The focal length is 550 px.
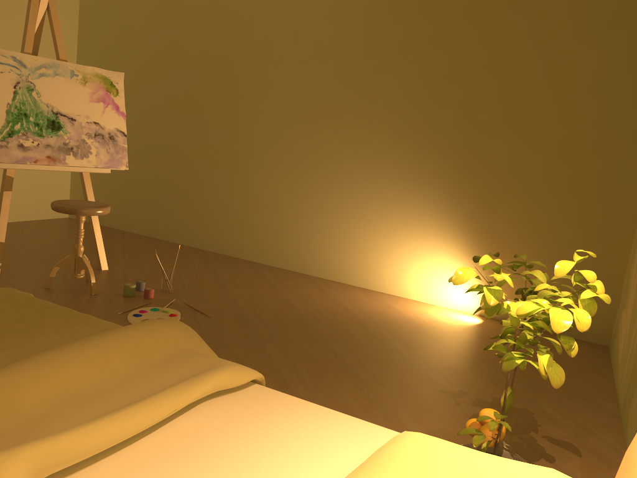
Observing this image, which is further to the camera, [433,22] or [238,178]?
[238,178]

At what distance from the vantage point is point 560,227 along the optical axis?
3.85 metres

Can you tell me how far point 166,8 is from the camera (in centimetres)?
507

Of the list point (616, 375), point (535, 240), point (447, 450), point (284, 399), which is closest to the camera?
point (447, 450)

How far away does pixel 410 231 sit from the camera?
4307 mm

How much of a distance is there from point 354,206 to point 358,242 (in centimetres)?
30

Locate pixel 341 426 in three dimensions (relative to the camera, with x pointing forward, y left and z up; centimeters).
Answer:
(147, -6, -50)

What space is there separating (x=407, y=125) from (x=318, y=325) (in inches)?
69.2

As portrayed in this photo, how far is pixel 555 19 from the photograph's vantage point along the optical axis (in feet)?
12.2

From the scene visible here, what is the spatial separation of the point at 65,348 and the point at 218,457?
0.54 m

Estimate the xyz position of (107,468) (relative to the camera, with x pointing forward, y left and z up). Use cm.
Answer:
(117, 45, -49)

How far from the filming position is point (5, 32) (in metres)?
4.89

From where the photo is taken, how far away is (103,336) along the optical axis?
1.59 meters

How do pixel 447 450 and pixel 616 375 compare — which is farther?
pixel 616 375

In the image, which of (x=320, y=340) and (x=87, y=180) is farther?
(x=87, y=180)

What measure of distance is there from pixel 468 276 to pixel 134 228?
4786 mm

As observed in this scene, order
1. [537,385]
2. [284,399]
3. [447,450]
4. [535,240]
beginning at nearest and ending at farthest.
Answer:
[447,450] < [284,399] < [537,385] < [535,240]

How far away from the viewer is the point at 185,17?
4999 mm

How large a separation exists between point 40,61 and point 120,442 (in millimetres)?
3202

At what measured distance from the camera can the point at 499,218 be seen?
13.2 ft

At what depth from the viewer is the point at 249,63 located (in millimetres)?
4765

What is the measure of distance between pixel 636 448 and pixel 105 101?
386 cm

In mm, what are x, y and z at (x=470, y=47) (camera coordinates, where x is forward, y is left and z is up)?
(3979, -1097, 1380)
